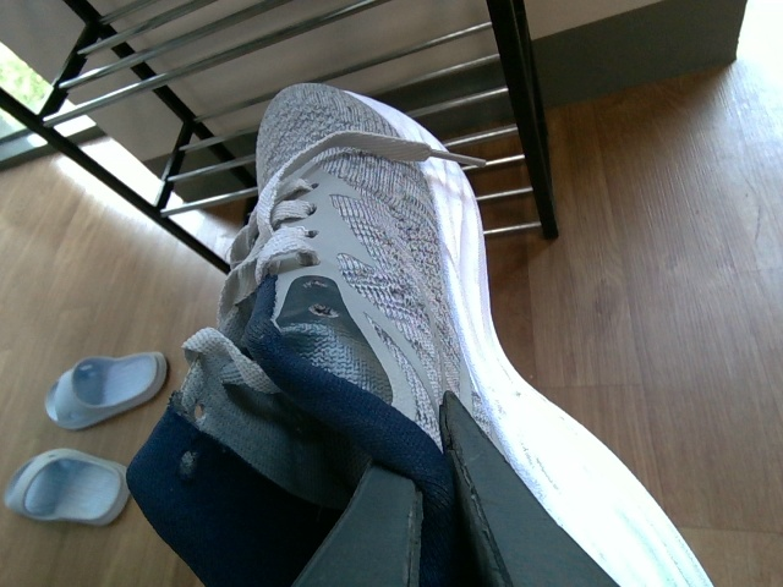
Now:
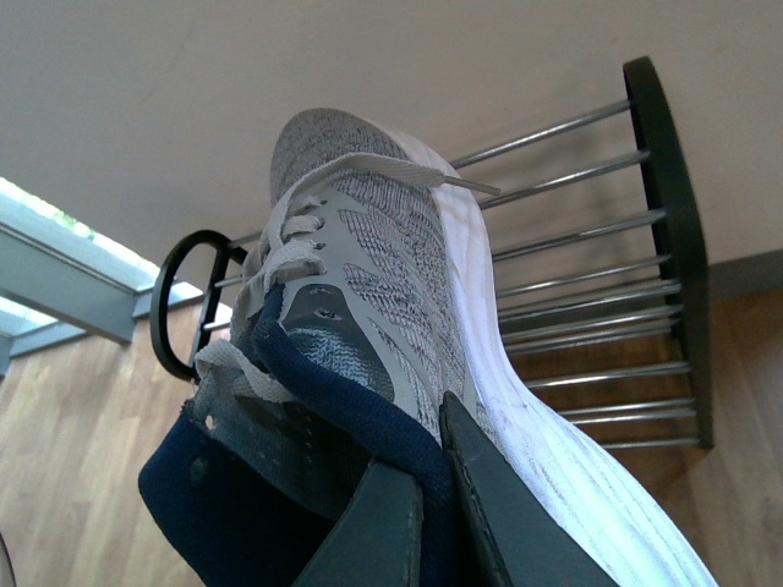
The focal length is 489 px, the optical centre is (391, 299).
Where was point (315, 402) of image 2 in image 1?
on the gripper
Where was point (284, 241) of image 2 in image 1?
moved
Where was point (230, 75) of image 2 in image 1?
out of view
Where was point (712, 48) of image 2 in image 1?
out of view
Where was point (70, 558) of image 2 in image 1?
out of view
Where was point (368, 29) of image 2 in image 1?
out of view
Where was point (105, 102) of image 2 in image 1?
out of view
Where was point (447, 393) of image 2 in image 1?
on the gripper
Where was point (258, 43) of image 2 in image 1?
out of view
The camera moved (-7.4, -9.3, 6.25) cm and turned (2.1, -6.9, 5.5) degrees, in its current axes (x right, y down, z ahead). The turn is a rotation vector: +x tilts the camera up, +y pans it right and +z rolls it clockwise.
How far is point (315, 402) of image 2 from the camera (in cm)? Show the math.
Same point in image 1: it moves with the camera, so can't triangulate
Depth ≈ 8.3 cm
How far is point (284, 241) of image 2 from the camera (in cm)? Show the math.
Same point in image 1: it moved, so can't triangulate
Depth ≈ 13.4 cm
